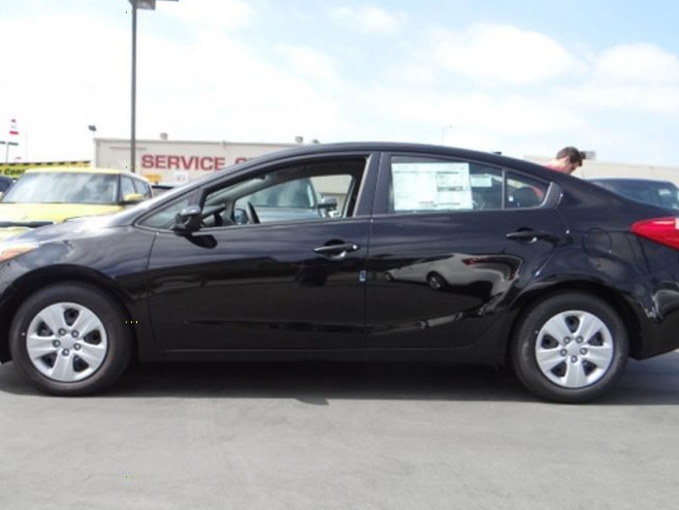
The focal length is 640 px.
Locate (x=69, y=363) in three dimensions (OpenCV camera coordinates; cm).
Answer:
(-165, 66, 389)

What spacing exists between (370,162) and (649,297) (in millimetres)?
1925

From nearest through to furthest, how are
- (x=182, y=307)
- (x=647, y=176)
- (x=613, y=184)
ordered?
1. (x=182, y=307)
2. (x=613, y=184)
3. (x=647, y=176)

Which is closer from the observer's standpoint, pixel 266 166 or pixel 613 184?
pixel 266 166

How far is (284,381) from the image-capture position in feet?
14.3

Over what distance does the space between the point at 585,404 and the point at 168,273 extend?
106 inches

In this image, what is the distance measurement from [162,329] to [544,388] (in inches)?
93.5

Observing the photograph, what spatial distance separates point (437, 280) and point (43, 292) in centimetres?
240

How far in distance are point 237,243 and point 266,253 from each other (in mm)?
193

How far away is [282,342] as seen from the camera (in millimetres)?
3919

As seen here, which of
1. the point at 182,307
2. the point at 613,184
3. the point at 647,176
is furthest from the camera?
the point at 647,176

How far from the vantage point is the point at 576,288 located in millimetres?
4025

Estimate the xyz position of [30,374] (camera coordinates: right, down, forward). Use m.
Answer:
(-1.89, 0.73, 3.89)

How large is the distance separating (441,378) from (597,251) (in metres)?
1.38

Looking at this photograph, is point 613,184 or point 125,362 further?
point 613,184

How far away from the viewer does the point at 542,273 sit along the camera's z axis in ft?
12.9

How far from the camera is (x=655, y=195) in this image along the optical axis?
8608 millimetres

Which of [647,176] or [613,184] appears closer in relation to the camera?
[613,184]

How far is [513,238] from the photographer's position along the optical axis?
3.99 metres

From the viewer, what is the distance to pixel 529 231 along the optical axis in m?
4.01

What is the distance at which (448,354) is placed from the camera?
3.99 m

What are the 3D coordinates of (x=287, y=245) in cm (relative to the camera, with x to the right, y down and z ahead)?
(-32, -6, 391)

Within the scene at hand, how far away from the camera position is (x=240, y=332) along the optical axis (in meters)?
3.90
